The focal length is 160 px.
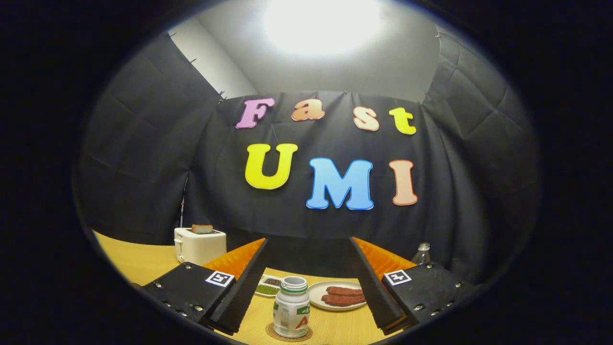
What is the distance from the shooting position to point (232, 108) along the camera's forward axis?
1214mm

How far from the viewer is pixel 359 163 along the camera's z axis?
33.02 inches

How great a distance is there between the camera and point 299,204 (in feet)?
2.652

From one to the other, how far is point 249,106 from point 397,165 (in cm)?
126.9

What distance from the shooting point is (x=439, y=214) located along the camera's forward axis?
644 mm

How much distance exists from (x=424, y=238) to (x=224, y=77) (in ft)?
9.595

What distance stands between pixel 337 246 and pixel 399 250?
1.133ft

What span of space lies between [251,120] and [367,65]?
1.415 metres

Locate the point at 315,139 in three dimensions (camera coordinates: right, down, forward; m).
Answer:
(0.028, -0.275, 0.931)

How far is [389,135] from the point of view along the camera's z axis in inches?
34.80

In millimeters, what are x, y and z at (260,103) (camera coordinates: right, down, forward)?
(-431, -737, 1150)

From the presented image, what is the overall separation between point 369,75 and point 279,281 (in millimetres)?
2054

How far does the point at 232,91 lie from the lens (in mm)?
1722

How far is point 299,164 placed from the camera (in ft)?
2.919

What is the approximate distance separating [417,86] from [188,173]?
2.459 m

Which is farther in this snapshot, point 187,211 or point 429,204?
point 187,211

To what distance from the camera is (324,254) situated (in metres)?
0.703

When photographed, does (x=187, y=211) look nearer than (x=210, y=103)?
Yes

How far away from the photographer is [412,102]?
96.5 cm

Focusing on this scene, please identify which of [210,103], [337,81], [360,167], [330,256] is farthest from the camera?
[337,81]

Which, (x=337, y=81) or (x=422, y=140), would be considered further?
(x=337, y=81)

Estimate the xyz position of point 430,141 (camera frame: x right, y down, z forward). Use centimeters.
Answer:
(79.7, -28.3, 79.7)

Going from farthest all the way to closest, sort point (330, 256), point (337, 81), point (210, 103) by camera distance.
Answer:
1. point (337, 81)
2. point (210, 103)
3. point (330, 256)
